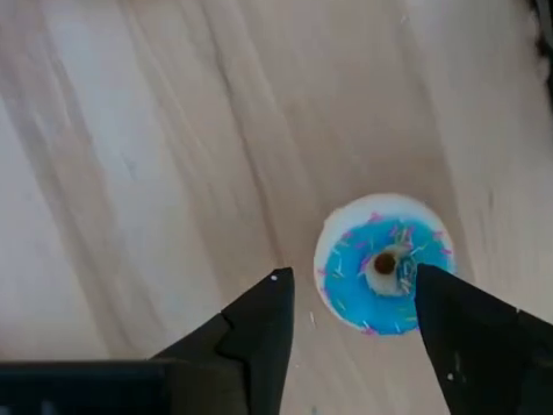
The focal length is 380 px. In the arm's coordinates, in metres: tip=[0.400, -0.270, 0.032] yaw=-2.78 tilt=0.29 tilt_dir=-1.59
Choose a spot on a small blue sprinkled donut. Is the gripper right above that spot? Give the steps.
Small blue sprinkled donut: at (383, 279)
Where the gripper would land: (342, 263)
Offset right in the image ~ 0.014 m
Offset up in the image ~ -0.006 m
Image right, in the arm's axes = (cos(yaw), sin(yaw)) = (cos(-2.78), sin(-2.78)) = (-0.935, -0.354)
Image up, in the arm's axes = (-sin(yaw), cos(yaw)) = (0.354, -0.935)
Move = offset right * image right + offset up * image up = 0.014 * (-0.935, -0.354) + (-0.006) * (0.354, -0.935) = (-0.015, 0.001) m
New position = tip + move = (0.400, -0.270) + (-0.015, 0.001) = (0.385, -0.269) m
Distance to move = sqrt((-0.015)**2 + 0.001**2) = 0.015 m
Lined up (within 0.02 m)? 0.015 < 0.02, so yes
